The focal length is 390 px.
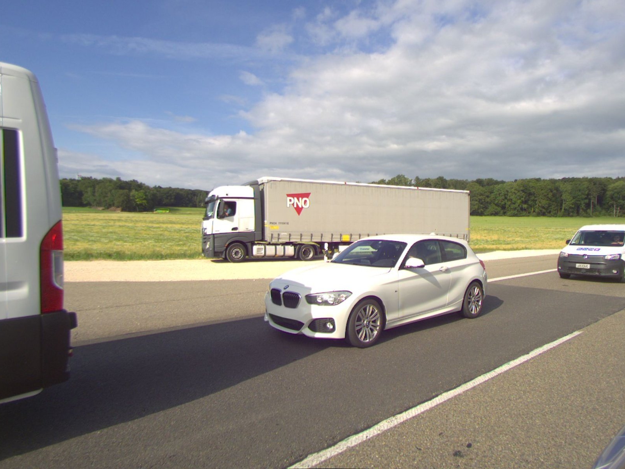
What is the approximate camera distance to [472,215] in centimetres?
2466

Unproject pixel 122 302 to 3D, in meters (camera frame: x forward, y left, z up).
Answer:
(8.06, 3.86, -1.32)

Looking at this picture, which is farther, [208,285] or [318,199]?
[318,199]

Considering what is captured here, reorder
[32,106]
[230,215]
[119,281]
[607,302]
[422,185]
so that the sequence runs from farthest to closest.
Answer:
1. [422,185]
2. [230,215]
3. [119,281]
4. [607,302]
5. [32,106]

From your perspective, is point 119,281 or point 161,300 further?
point 119,281

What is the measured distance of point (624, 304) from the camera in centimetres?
771

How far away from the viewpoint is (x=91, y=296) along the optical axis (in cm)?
875

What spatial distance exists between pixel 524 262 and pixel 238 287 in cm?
1464

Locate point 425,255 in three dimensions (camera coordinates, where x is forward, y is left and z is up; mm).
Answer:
(6243, -1834, -326)

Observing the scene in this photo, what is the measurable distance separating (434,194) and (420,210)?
4.91 ft

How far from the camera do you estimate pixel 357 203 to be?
69.8ft

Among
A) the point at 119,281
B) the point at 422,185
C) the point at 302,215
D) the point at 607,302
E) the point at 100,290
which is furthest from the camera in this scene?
the point at 422,185

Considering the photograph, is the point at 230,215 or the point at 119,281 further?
the point at 230,215

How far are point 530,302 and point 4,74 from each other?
8.86 metres

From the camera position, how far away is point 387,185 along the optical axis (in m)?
22.1

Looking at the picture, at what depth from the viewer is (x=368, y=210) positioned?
21588 millimetres

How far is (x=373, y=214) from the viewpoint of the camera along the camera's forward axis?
21677 millimetres

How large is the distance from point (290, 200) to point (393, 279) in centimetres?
1477

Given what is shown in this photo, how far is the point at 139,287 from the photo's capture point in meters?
10.3

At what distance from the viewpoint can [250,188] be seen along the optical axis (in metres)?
19.0

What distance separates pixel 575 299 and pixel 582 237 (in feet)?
21.4

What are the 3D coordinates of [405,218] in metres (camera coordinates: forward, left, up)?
(22.61, -5.49, 0.90)

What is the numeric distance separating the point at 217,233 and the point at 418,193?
39.0 feet
